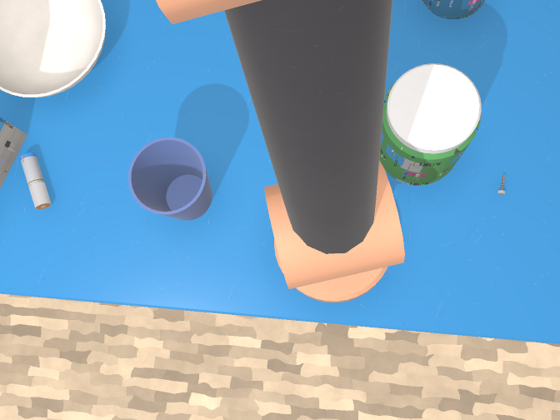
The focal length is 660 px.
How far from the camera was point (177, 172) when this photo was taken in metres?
0.727

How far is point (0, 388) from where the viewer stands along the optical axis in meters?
1.450

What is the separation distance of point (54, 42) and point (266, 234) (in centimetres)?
35.2

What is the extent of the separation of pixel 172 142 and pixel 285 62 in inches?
15.98

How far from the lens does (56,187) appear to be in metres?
0.753

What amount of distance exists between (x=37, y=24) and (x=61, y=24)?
0.101 feet

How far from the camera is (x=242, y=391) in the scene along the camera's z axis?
1409 millimetres

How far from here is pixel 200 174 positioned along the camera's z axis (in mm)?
720

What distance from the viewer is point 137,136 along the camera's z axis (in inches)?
29.81

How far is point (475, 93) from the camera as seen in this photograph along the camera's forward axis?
600mm

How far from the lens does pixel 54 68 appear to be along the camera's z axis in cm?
77.8

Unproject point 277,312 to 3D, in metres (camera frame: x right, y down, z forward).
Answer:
(-0.002, 0.110, 0.706)

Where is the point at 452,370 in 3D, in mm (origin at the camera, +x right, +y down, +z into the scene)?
(357, 333, 1385)

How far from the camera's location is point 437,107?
0.600 m

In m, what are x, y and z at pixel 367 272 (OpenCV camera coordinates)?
(0.088, 0.064, 0.672)
